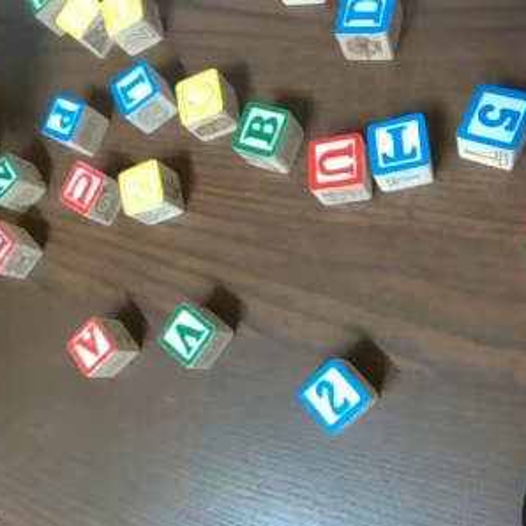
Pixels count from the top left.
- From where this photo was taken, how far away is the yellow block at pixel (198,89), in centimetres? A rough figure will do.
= 36
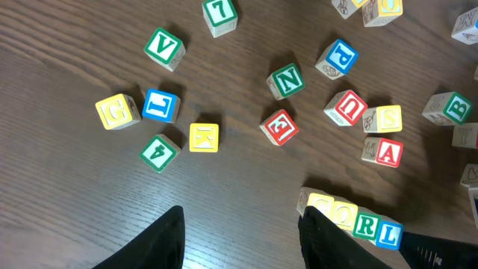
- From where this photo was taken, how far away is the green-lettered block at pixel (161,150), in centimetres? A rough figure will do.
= 25
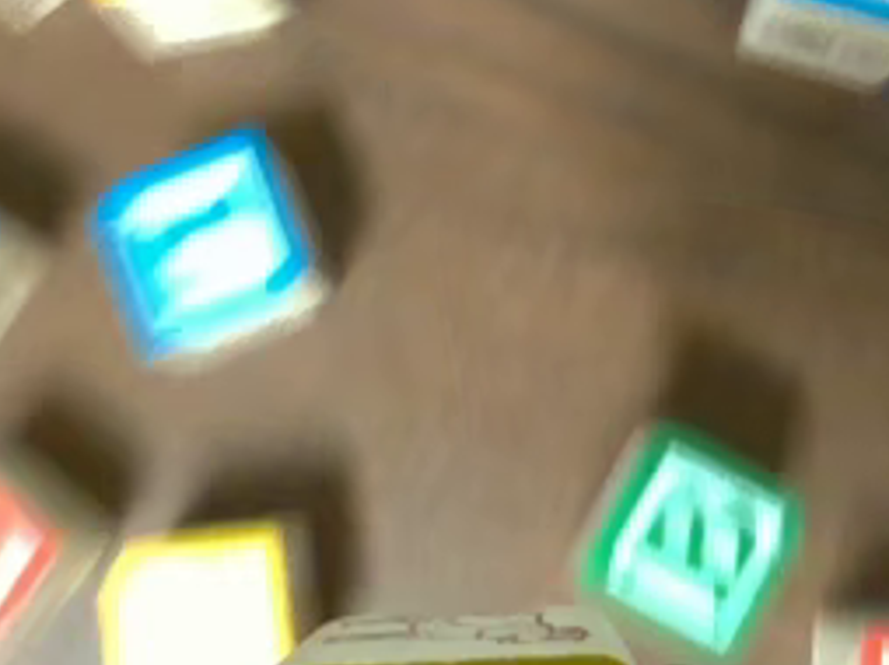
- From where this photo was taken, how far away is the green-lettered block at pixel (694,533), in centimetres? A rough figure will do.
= 19
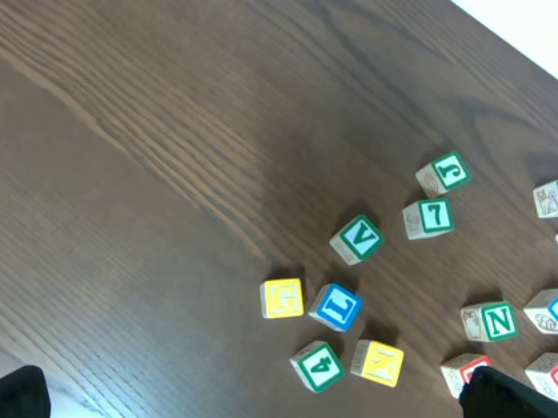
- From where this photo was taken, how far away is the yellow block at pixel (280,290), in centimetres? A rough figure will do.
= 35
